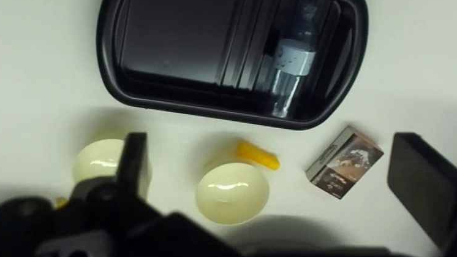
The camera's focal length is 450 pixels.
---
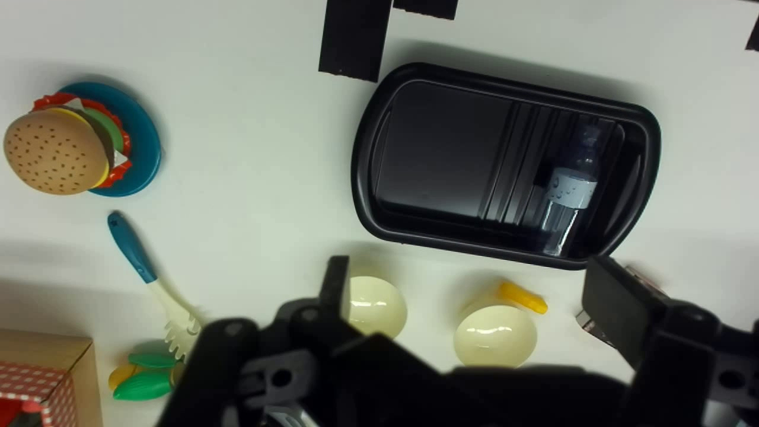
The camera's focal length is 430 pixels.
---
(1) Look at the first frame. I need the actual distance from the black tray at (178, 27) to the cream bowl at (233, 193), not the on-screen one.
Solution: 20.1 cm.
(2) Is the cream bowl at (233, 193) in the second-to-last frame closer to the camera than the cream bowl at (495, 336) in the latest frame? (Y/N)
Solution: N.
